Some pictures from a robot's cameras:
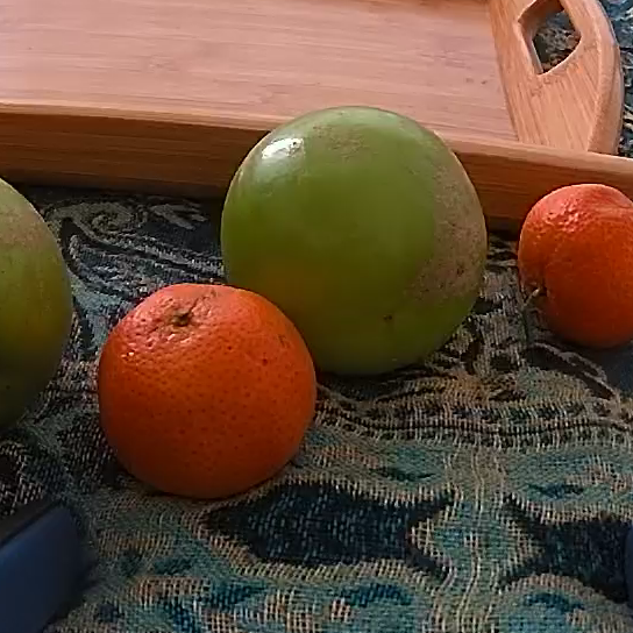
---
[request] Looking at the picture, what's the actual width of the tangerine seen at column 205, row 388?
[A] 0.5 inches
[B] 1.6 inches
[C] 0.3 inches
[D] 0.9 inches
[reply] [B]
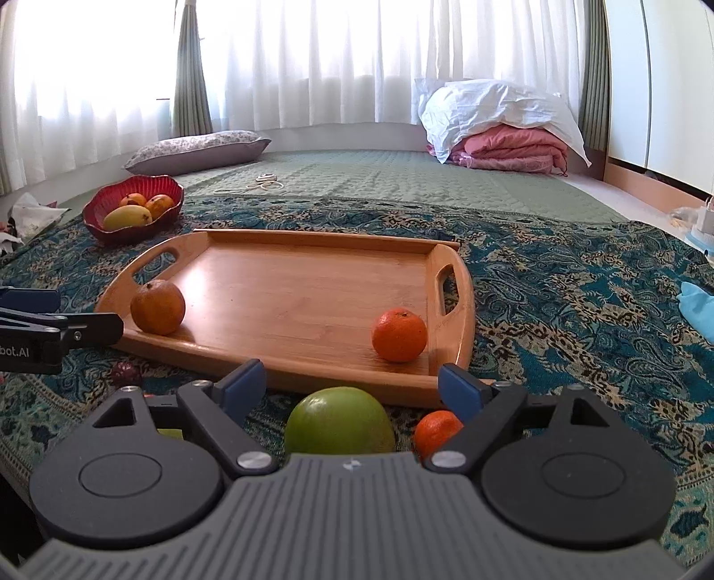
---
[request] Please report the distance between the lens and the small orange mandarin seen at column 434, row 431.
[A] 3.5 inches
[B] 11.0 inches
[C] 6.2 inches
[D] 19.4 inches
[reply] [C]
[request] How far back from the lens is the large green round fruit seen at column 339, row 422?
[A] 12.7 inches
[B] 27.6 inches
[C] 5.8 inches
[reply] [C]
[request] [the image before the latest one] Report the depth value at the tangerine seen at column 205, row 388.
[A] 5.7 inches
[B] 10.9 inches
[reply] [A]
